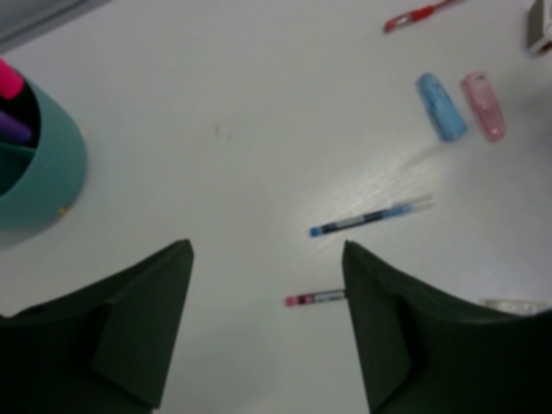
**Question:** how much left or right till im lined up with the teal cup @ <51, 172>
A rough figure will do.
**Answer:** 0.19 meters left

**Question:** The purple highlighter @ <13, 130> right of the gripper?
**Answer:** No

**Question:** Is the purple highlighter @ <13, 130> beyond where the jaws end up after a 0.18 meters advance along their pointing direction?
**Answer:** No

